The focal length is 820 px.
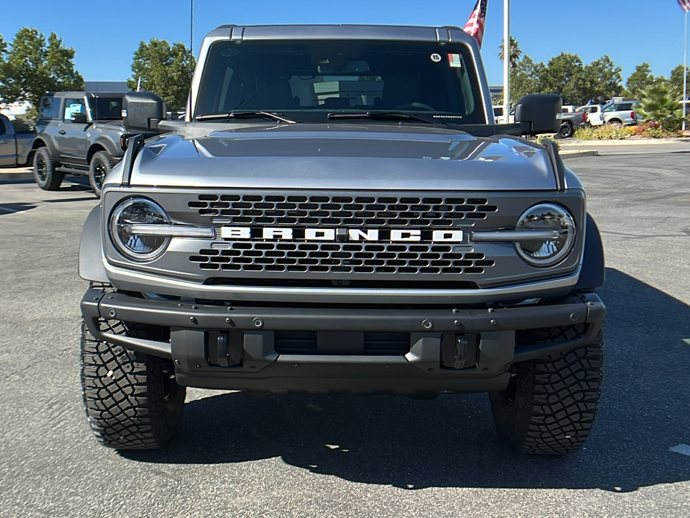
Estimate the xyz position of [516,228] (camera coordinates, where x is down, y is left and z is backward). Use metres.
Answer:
(-0.11, -0.61, -2.95)

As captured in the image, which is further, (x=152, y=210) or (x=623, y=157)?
(x=623, y=157)

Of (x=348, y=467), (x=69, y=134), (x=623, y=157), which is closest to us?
(x=348, y=467)

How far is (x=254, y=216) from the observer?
2884 mm

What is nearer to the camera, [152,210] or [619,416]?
[152,210]

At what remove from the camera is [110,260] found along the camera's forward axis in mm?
2989

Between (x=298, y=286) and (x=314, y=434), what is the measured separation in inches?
46.1

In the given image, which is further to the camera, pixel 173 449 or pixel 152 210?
pixel 173 449

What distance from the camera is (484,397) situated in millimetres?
4398

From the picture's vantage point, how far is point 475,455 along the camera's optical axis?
3609mm

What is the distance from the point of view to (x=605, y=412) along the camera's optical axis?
4128mm

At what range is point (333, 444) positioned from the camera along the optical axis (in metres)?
3.73

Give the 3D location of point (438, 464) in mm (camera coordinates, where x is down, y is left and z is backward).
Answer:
(878, -399, -3513)

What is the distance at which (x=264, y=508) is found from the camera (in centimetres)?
311

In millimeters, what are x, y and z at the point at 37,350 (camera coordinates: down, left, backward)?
(587, 1988, -5269)

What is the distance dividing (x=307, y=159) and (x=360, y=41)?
2.03m

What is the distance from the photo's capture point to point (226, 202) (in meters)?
2.89

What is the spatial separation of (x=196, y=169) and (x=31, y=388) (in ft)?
7.20

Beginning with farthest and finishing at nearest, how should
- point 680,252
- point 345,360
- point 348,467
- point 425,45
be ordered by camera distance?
point 680,252
point 425,45
point 348,467
point 345,360

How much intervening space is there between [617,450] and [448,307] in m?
1.31

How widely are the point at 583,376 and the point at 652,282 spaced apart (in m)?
4.52

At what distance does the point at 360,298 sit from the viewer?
113 inches

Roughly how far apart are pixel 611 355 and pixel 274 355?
296 cm
